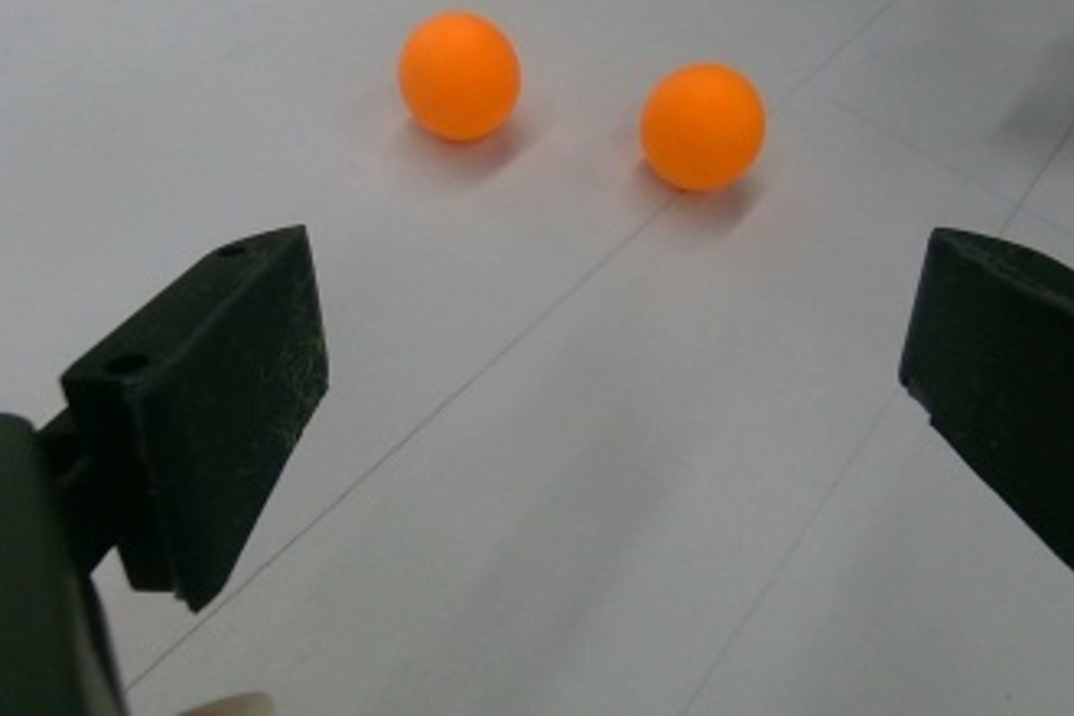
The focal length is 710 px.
open gripper how much for the small round orange plastic ball at pixel (x=460, y=69)?
3.7 centimeters.
Estimate depth: the small round orange plastic ball at pixel (x=460, y=69).
21.6 centimeters.
